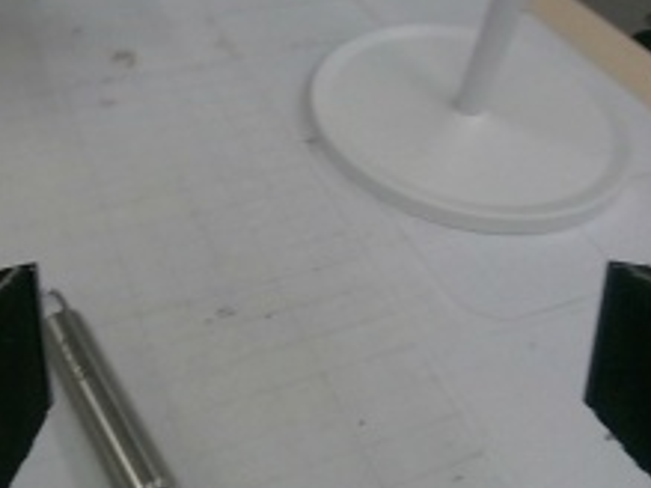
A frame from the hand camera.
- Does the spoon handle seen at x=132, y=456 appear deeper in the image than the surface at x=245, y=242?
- No.
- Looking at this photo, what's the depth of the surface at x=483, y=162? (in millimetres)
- The surface at x=483, y=162 sits about 399mm away.
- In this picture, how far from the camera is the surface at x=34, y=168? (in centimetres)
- The surface at x=34, y=168 sits about 36.4cm away.
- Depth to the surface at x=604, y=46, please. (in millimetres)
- 571mm.
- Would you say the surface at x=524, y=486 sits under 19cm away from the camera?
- No.
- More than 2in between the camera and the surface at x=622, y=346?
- Yes.
